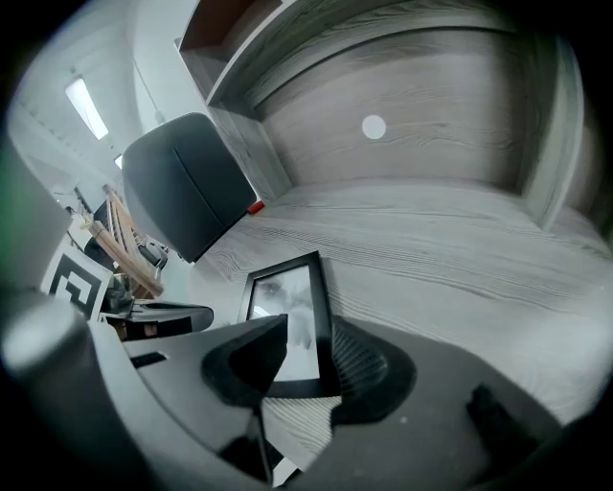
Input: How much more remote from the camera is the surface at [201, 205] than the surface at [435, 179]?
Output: 194 mm.
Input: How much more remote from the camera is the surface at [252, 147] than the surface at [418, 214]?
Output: 175 mm.
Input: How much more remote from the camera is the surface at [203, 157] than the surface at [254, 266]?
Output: 125 mm.
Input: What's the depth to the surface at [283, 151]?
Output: 400 mm.
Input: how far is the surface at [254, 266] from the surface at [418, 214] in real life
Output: 273 mm.
